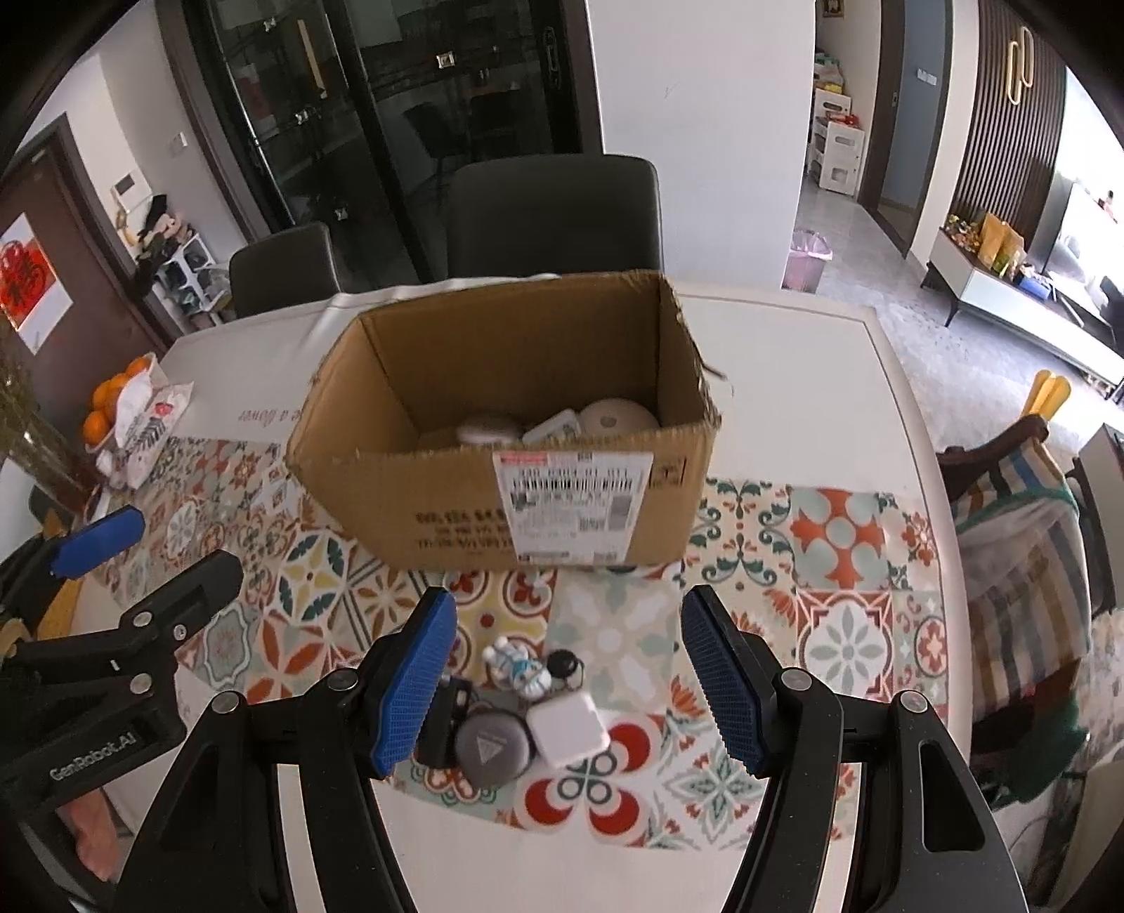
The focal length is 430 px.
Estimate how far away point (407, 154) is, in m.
1.116
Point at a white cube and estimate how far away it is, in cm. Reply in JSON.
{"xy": [567, 731], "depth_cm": 23.6}
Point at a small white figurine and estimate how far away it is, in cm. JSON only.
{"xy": [518, 666], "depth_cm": 26.5}
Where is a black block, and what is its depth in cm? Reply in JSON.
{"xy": [442, 723], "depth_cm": 24.6}
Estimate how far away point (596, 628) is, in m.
0.297
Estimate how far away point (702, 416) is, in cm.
19.9
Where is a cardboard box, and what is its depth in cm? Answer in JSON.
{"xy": [506, 449], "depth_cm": 19.3}
